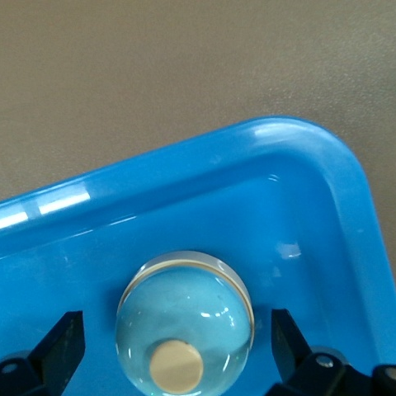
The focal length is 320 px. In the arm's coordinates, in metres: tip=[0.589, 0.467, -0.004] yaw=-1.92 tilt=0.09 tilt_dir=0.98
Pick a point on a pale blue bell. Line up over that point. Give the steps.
Pale blue bell: pixel (184, 326)
Spot straight below the gripper: (177, 315)
Error right in the image: about 0.009 m
Error up in the image: about 0.015 m, ignoring height (the point only appears below the landing spot because of the viewpoint)
Image right, in the arm's axes = (cos(yaw), sin(yaw)) = (cos(-1.92), sin(-1.92)) = (-0.342, -0.940)
Image up, in the arm's axes = (-sin(yaw), cos(yaw)) = (0.940, -0.342)
Move = error right * image right + error up * image up = 0.009 * (-0.342, -0.940) + 0.015 * (0.940, -0.342) = (0.011, -0.014) m
New position = tip + move = (0.589, 0.467) + (0.011, -0.014) = (0.600, 0.453) m
Length of the move = sqrt(0.011^2 + (-0.014)^2) = 0.018 m
Already lined up (within 0.02 m)? 0.018 < 0.02, so yes
